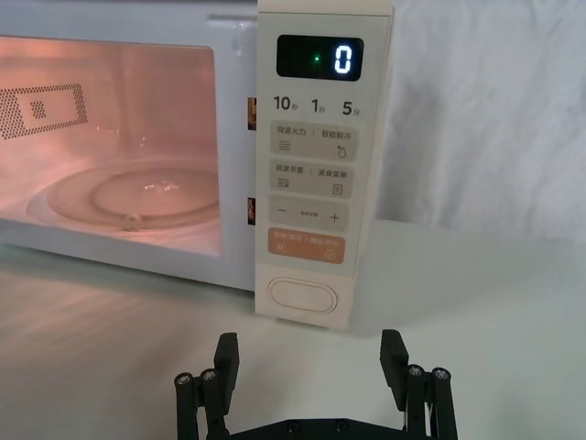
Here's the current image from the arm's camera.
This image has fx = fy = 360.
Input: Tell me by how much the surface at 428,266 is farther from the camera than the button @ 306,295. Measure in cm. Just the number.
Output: 13.0
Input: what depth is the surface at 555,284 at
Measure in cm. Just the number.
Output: 40.0
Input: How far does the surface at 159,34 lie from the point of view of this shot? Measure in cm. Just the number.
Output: 23.3
